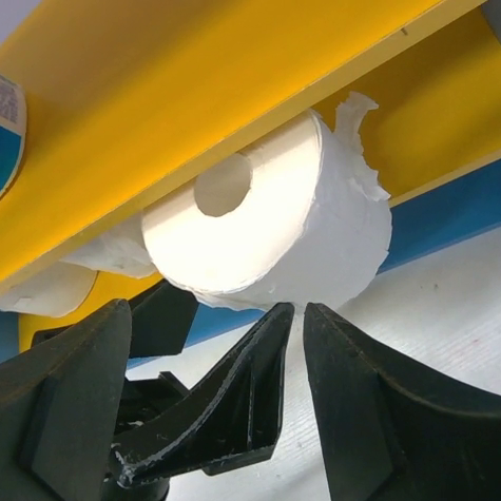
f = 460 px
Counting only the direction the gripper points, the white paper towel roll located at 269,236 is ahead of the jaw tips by 5.7 centimetres.
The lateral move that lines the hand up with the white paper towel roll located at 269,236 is 2.4 centimetres right.
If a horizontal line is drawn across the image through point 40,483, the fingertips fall above it.
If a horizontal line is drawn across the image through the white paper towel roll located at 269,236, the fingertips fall below it.
